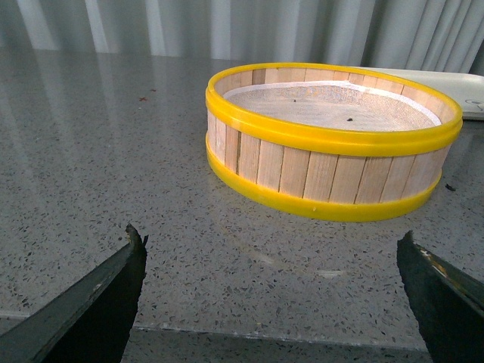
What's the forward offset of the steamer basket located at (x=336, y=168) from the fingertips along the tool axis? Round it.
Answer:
0.10 m
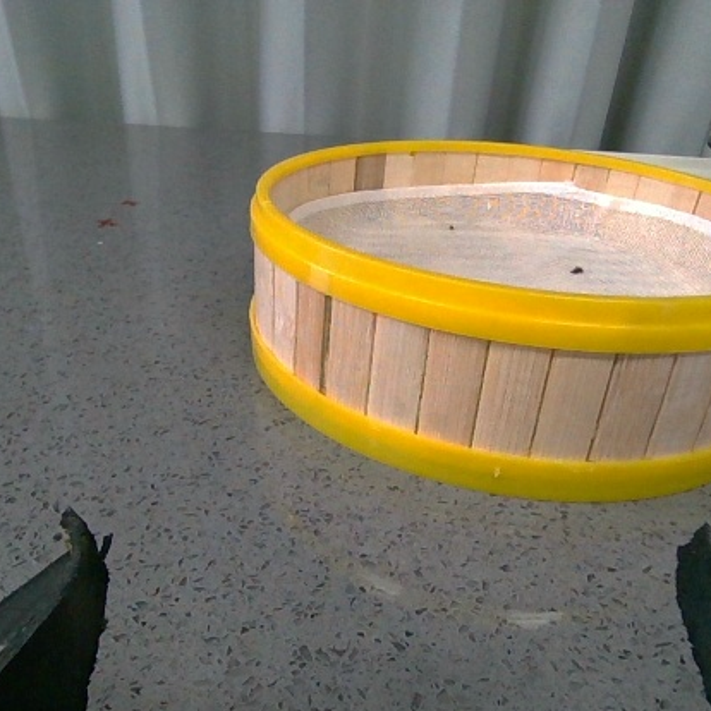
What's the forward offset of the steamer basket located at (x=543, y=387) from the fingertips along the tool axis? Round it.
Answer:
0.10 m
